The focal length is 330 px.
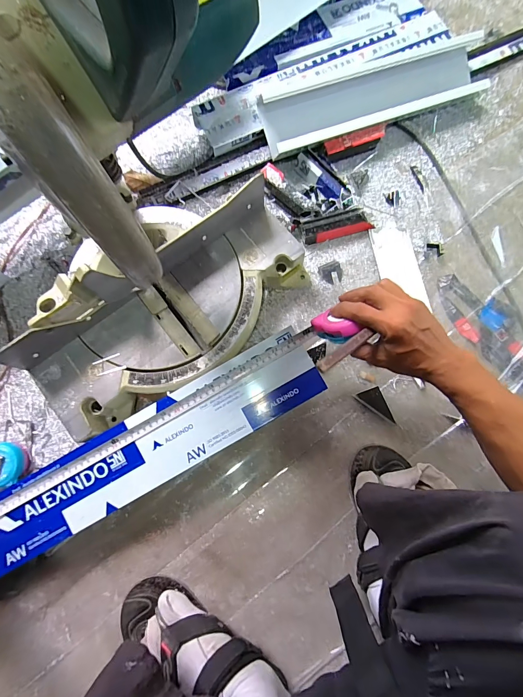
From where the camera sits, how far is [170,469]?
1.489ft

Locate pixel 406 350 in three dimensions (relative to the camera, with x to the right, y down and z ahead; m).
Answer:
(0.162, 0.003, 0.371)

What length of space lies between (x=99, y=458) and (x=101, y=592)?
8.41 inches

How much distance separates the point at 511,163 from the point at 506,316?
1.059 ft

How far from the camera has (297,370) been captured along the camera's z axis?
458mm

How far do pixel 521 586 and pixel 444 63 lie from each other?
90.0 cm

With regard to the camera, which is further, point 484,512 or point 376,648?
point 376,648

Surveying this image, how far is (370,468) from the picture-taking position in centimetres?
52.5

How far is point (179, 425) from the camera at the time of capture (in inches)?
18.04

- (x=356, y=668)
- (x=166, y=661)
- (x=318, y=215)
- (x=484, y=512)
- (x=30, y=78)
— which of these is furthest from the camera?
(x=318, y=215)

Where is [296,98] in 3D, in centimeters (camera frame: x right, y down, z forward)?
(6.8, -48.6, 64.5)

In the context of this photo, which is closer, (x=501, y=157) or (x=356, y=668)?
(x=356, y=668)

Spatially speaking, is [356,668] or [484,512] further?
[356,668]

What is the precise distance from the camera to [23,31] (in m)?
0.214

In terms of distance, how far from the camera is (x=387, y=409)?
54.7 centimetres

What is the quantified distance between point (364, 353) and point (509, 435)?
168 mm

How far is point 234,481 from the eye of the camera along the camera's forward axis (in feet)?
1.749

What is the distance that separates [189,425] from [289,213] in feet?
1.401

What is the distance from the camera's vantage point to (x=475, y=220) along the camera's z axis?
63.1 cm

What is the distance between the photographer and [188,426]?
459 millimetres

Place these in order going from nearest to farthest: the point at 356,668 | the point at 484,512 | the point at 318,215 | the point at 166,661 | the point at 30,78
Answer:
the point at 30,78 → the point at 484,512 → the point at 356,668 → the point at 166,661 → the point at 318,215

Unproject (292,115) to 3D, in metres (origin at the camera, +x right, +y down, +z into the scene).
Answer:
(0.060, -0.454, 0.648)

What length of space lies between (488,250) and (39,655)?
98.5 cm
